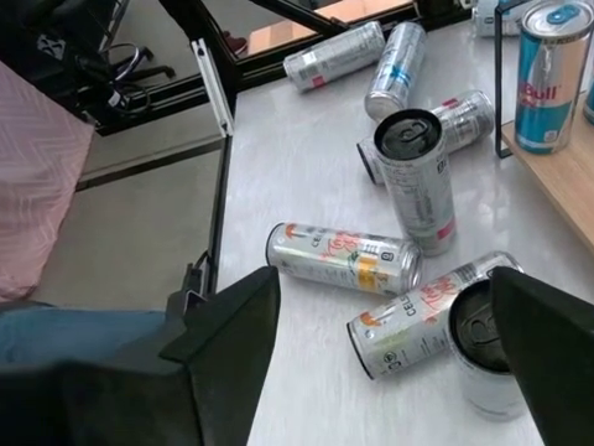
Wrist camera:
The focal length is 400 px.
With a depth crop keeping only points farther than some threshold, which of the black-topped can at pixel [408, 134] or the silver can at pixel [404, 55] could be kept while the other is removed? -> The silver can
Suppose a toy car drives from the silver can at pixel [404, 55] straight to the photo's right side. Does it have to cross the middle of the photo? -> No
